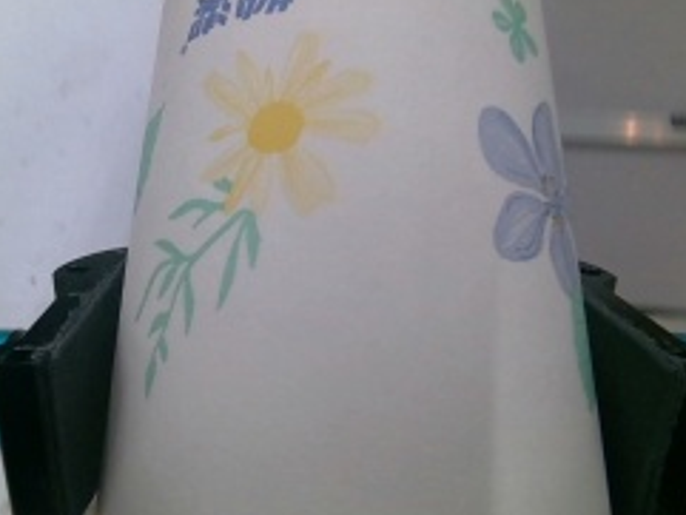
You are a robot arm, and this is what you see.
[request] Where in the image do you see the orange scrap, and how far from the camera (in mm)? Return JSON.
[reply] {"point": null, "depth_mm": null}
[request] Point to the cup. Return JSON.
[reply] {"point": [351, 297]}
[request] 100 millimetres — is the surface at (508, 368) closer than that to the camera? Return JSON.
[reply] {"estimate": true}
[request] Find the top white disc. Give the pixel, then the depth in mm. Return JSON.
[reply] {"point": null, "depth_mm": null}
